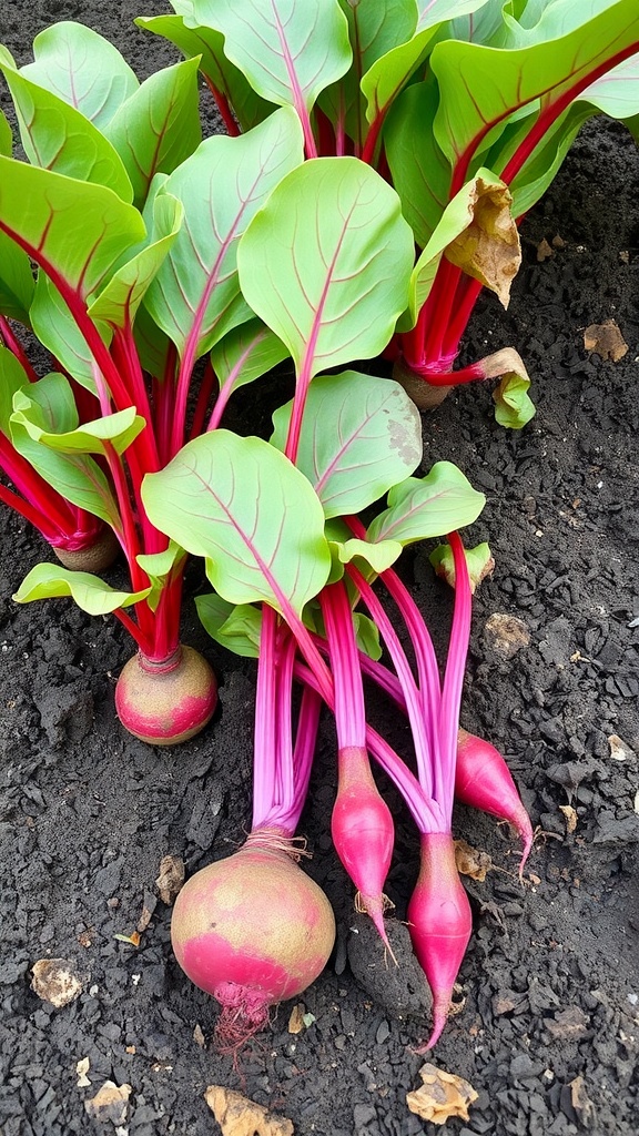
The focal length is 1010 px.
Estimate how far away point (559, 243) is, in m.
0.83
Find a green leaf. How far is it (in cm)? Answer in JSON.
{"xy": [217, 229], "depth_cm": 61.9}
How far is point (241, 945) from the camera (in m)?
0.51
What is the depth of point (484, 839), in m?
0.61
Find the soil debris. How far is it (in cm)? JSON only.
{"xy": [442, 1095], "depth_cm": 51.7}
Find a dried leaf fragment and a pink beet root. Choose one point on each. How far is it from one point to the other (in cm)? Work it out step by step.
Dried leaf fragment: at (489, 240), depth ≈ 60.6 cm
Pink beet root: at (438, 924), depth ≈ 53.3 cm
Gap across the image ≈ 38.7 cm
Depth gap = 60.6 - 53.3 = 7.3 cm
Straight-line distance = √(gap across the image² + depth gap²) = √(38.7² + 7.3²) = 39.4 cm
